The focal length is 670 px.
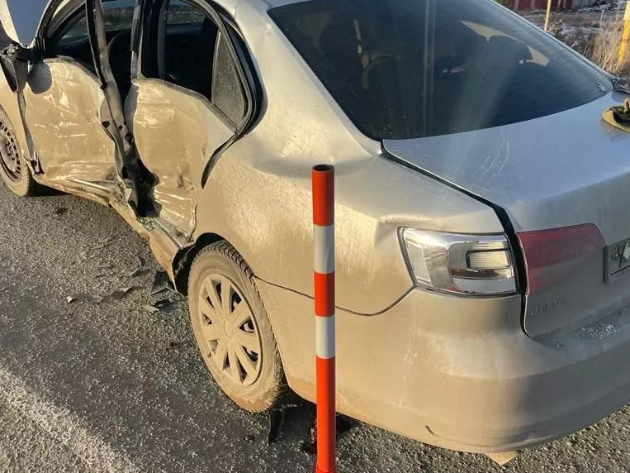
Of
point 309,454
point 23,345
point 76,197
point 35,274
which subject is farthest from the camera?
point 76,197

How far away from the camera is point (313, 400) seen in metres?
2.35

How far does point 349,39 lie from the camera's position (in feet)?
8.64

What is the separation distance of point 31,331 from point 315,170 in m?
2.26

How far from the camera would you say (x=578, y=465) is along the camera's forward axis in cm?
251

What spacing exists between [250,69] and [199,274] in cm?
88

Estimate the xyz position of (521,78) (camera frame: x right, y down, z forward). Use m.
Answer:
(0.82, -0.63, 2.70)

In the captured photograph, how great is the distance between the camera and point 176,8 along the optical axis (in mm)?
3210

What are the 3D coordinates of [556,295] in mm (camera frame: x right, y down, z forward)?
(694, 169, 1960)

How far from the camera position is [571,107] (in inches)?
101

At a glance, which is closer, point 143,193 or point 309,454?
point 309,454

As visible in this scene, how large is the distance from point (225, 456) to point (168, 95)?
62.9 inches

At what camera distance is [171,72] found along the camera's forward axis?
128 inches

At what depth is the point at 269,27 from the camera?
8.43 ft

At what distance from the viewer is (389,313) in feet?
6.57

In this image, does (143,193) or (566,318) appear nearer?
(566,318)

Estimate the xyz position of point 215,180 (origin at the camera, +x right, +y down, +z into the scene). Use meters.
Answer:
(-0.39, -0.22, 2.61)

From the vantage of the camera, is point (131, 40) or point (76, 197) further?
point (76, 197)

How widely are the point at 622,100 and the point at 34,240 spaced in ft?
11.4

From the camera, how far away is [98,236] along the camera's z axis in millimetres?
4328

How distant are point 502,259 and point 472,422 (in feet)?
1.62

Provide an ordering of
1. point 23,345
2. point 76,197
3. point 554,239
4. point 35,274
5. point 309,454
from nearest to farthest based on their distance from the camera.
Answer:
1. point 554,239
2. point 309,454
3. point 23,345
4. point 35,274
5. point 76,197

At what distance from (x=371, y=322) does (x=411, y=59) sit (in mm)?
1136
